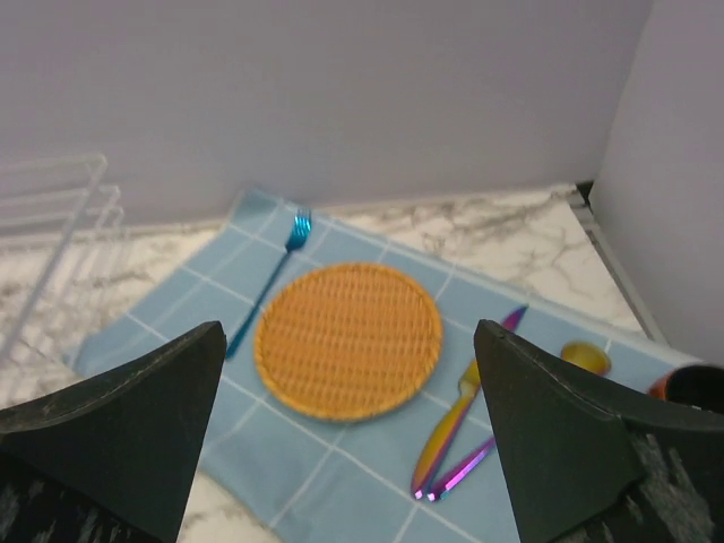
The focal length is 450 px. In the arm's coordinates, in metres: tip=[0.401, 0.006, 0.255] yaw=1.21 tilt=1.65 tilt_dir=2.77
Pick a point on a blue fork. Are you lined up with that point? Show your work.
Blue fork: at (266, 284)
Spot straight below the gripper: (389, 535)
Gap right in the image ~ -0.125 m
Gap up in the image ~ 0.254 m
Image right, in the arm's axes = (cos(yaw), sin(yaw)) = (cos(1.21), sin(1.21)) = (0.353, 0.936)
Image up, in the arm's axes = (-sin(yaw), cos(yaw)) = (-0.936, 0.353)
Move = gap right * image right + gap up * image up = -0.125 * (0.353, 0.936) + 0.254 * (-0.936, 0.353) = (-0.282, -0.027) m
Target = tip + move = (0.401, 0.006) + (-0.282, -0.027) = (0.119, -0.021) m
Distance to move = sqrt((-0.282)**2 + (-0.027)**2) = 0.283 m
Lined up (within 0.02 m)? 0.283 >= 0.02, so no
